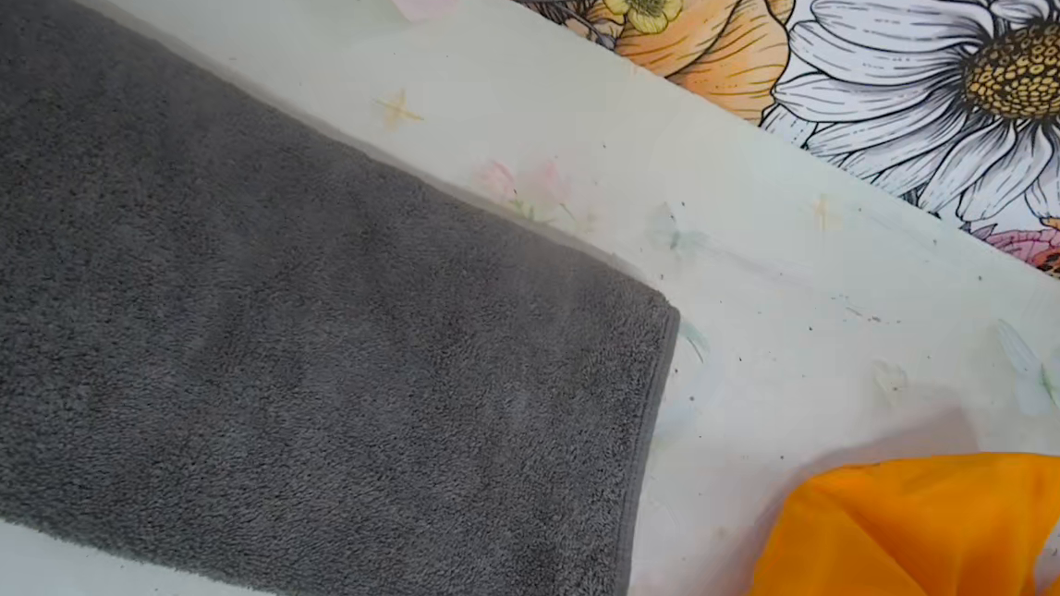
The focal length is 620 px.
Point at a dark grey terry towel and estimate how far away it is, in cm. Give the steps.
Pixel: (91, 305)
Endpoints: (119, 552), (259, 102)
Apparent span = √((259 − 119)² + (552 − 102)²) = 471 px
True span ≈ 20.3 cm
Distance = focal length × true span / apparent span = 620 × 20.3 / 471 = 26.7 cm
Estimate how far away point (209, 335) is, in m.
0.276
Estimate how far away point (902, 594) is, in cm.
32.0
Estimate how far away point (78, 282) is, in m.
0.260
